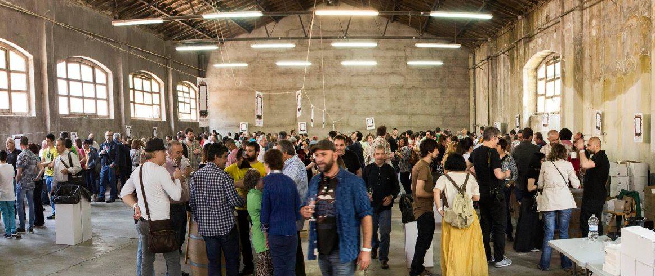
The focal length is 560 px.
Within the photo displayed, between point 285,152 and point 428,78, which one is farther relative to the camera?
point 428,78

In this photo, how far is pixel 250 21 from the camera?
22.4 meters

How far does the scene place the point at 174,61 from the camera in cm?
2115

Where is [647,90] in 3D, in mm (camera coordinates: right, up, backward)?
(5284, 777, -9996)

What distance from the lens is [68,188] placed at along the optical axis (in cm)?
717

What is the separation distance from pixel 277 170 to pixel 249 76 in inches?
780

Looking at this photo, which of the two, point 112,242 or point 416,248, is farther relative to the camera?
point 112,242

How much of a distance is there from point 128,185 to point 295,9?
18983 mm

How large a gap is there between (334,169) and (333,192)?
0.16 m

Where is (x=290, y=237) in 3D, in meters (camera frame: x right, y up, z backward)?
(-0.28, -0.74, -4.12)

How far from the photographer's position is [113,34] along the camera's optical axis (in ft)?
53.6

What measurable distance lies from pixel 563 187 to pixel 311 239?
10.5 feet

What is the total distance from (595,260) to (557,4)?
11.0 meters

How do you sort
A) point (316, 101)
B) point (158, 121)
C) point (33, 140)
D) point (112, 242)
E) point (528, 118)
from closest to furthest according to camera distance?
1. point (112, 242)
2. point (33, 140)
3. point (528, 118)
4. point (158, 121)
5. point (316, 101)

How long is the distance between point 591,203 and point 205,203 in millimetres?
4109

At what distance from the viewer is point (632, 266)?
382 centimetres

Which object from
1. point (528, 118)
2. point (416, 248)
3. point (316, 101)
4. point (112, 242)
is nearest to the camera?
point (416, 248)

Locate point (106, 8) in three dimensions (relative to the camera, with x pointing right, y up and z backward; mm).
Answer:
(-6403, 3773, -15751)

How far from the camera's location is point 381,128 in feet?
29.2

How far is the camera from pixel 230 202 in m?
4.58

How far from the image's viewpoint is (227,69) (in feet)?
78.1

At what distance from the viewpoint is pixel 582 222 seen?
6.39 metres
